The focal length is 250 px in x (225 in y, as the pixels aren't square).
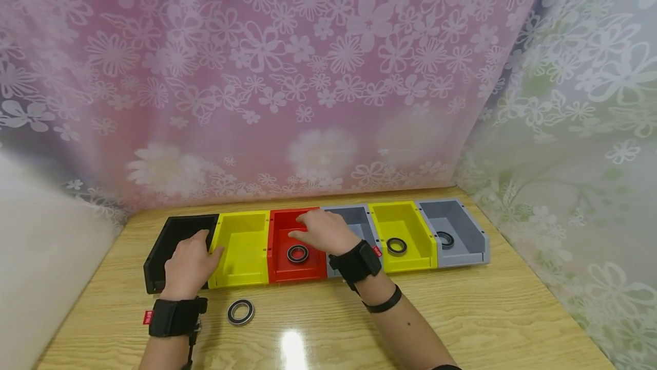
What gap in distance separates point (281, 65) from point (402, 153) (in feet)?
1.193

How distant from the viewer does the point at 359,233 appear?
0.656 meters

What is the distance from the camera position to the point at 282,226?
0.627 metres

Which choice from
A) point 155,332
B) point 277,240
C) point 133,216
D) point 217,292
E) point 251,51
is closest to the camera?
point 155,332

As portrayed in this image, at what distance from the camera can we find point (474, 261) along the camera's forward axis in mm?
561

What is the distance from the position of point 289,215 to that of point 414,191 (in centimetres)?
41.8

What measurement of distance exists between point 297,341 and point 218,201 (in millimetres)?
454

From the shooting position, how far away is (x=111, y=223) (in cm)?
61.8

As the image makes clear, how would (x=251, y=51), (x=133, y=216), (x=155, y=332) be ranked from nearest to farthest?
(x=155, y=332)
(x=251, y=51)
(x=133, y=216)

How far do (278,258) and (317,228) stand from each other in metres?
0.224

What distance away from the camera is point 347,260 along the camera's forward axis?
1.271 ft

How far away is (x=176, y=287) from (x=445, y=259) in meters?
0.534

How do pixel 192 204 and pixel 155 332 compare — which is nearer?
pixel 155 332

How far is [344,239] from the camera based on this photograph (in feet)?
1.324

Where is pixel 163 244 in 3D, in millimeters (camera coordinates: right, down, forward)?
(-347, 142, 534)

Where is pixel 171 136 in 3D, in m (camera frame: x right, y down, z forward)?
(-0.341, -0.122, 0.553)

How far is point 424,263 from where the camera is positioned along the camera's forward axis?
548 mm

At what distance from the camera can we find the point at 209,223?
57.9 centimetres

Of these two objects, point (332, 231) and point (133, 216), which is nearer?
point (332, 231)

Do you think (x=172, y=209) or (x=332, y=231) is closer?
(x=332, y=231)

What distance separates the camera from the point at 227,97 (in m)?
0.498

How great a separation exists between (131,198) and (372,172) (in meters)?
0.663

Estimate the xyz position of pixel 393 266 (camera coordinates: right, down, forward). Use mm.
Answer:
(151, 195, 535)
